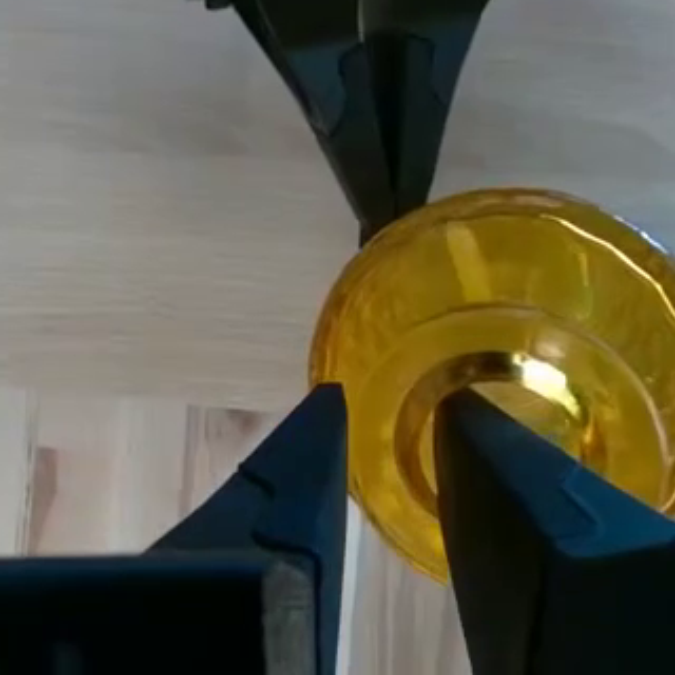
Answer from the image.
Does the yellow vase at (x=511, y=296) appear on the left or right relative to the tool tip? Right
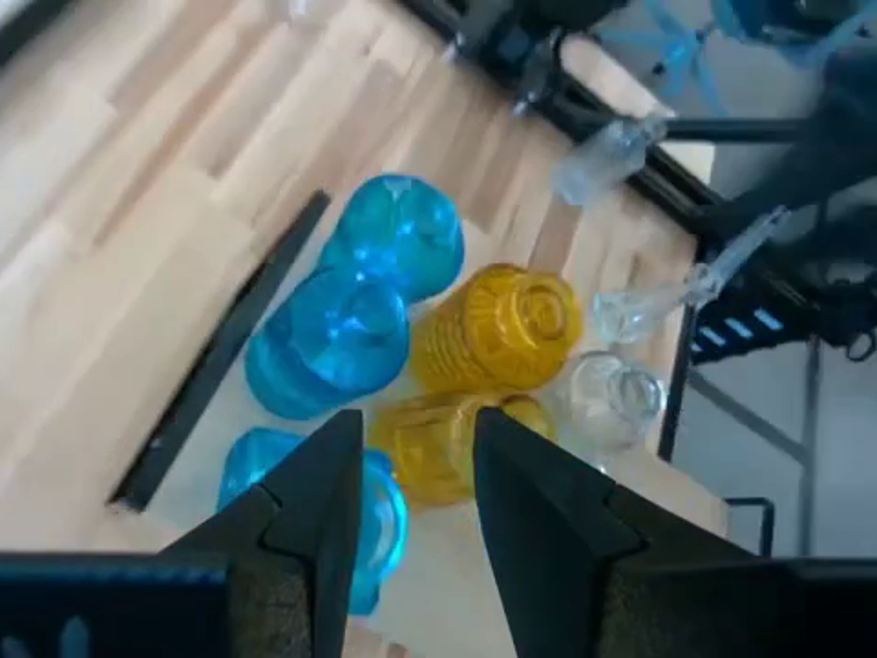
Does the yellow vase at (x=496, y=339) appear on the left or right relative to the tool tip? Right
